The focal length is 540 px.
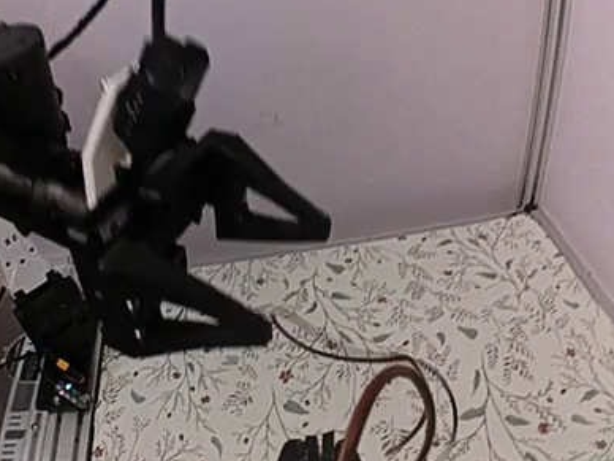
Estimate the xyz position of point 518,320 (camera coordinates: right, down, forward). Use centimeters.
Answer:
(29.0, 12.8, 70.1)

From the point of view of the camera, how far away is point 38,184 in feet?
0.904

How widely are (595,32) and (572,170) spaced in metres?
0.230

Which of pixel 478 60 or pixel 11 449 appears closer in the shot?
pixel 11 449

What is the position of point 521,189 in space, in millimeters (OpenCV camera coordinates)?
(392, -71, 933)

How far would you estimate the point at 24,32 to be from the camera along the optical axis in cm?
25.3

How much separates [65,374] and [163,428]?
0.151m

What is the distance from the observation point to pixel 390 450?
572 mm

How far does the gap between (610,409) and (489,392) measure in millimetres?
157

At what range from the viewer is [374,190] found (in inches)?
34.88

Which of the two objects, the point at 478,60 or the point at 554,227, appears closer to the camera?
the point at 478,60

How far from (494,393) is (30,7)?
77.6 cm

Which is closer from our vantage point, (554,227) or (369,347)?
(369,347)

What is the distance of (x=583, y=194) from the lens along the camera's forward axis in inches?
30.35

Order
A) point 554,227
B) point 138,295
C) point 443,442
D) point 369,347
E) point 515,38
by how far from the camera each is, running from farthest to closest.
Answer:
1. point 554,227
2. point 515,38
3. point 369,347
4. point 443,442
5. point 138,295

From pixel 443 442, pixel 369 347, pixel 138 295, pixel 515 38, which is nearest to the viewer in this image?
pixel 138 295

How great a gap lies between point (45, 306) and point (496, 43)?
729mm

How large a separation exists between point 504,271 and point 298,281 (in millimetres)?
311

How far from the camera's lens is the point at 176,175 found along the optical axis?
269mm

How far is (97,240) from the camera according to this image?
0.792 feet

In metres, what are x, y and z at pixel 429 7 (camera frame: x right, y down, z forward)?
(0.174, -0.314, 0.705)

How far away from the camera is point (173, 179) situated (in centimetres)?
26.7

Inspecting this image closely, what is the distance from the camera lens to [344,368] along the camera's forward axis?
26.39 inches
